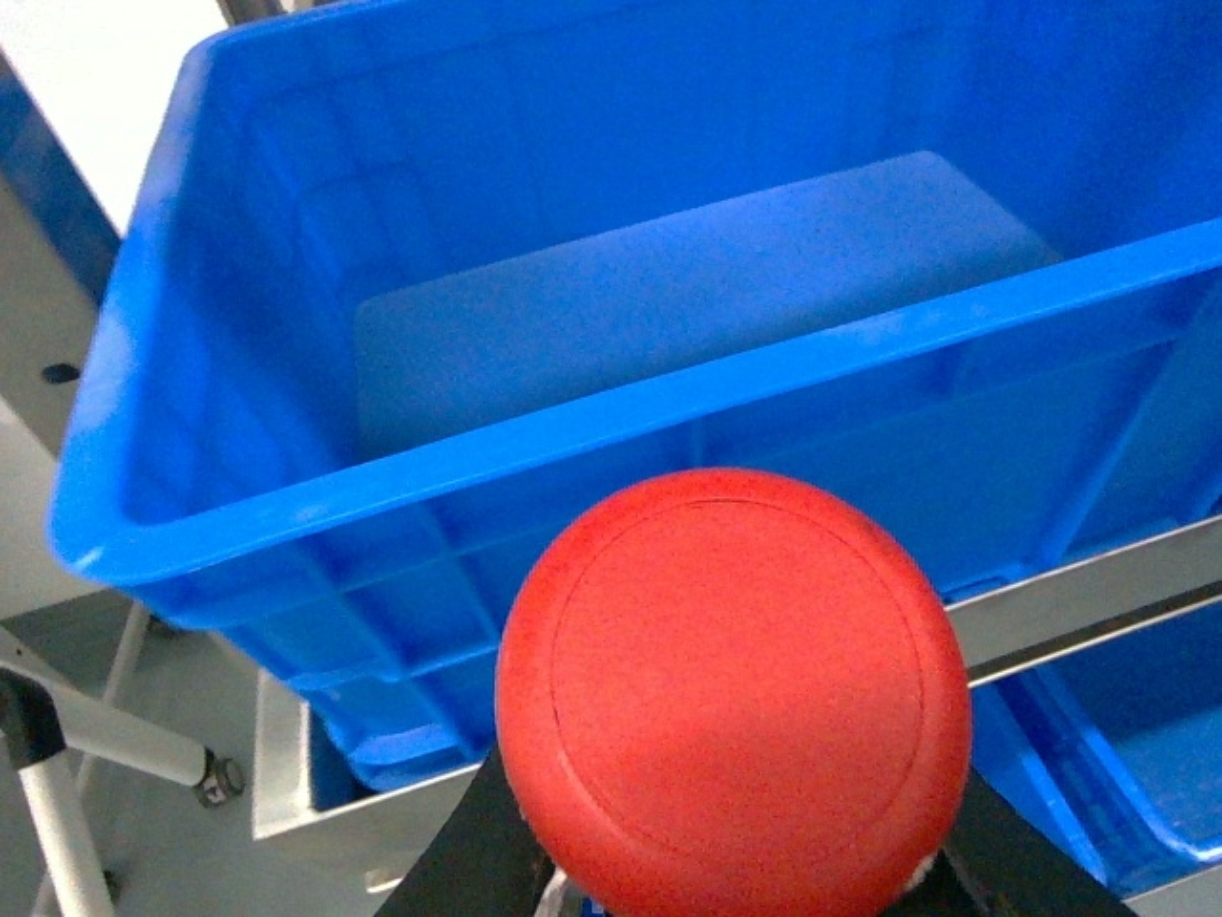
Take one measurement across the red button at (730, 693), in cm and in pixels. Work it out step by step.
Real size ≈ 4.0 cm
Edges: (495, 693), (969, 693)
Apparent size = 969 - 495 = 474 px
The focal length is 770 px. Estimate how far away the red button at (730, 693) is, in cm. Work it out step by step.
Depth = focal length · real size / apparent size = 770 · 4.0 / 474 = 6.5 cm
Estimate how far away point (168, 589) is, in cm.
16.3
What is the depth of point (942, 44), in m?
0.457
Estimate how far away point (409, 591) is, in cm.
18.9
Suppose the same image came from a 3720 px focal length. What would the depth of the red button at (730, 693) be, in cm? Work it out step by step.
Depth = focal length · real size / apparent size = 3720 · 4.0 / 474 = 31.4 cm
